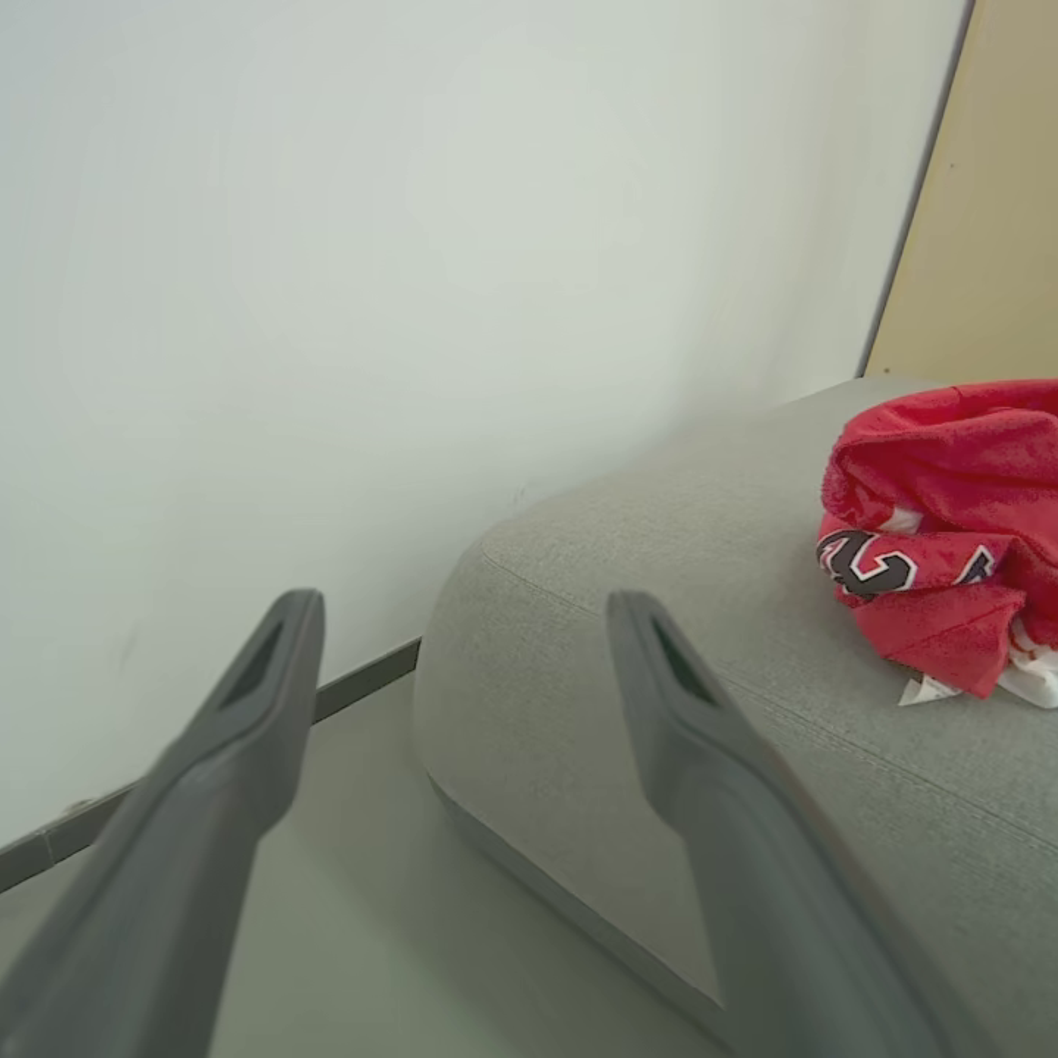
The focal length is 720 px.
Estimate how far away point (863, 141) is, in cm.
148.6
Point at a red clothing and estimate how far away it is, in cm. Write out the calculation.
Location: (1013, 468)
Edge pixels: (958, 386), (1039, 649)
Apparent size = sqrt((1039 - 958)^2 + (649 - 386)^2) = 275 px
True size: about 15.7 cm
Depth = focal length * true size / apparent size = 720 * 15.7 / 275 = 41.1 cm
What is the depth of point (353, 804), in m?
0.804
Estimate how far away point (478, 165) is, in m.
0.765
